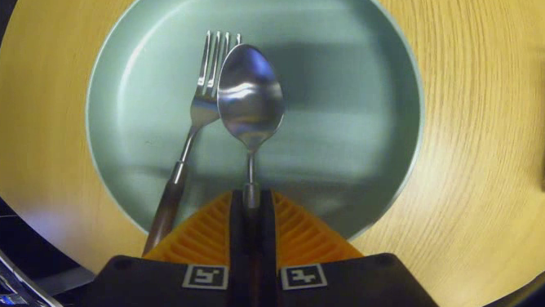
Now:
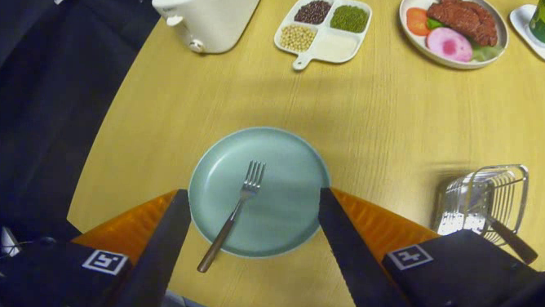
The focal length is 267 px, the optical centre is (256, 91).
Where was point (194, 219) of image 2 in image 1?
[110, 176]
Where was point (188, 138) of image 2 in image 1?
[97, 18]
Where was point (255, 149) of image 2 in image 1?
[221, 9]
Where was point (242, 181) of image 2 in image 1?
[195, 77]
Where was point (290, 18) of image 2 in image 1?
out of view
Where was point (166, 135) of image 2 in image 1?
[69, 24]
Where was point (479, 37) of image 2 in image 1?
out of view
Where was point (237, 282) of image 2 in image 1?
hidden
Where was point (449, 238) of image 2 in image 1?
on the gripper
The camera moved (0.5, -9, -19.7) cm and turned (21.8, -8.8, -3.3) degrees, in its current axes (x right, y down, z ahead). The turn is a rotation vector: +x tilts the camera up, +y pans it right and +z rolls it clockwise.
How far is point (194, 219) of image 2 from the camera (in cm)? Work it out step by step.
Same point in image 1: (110, 176)
Lens distortion: too large to triangulate
Depth ≈ 32.9 cm
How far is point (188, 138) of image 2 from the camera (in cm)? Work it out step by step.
Same point in image 1: (97, 18)
Lens distortion: too large to triangulate
Depth ≈ 44.5 cm
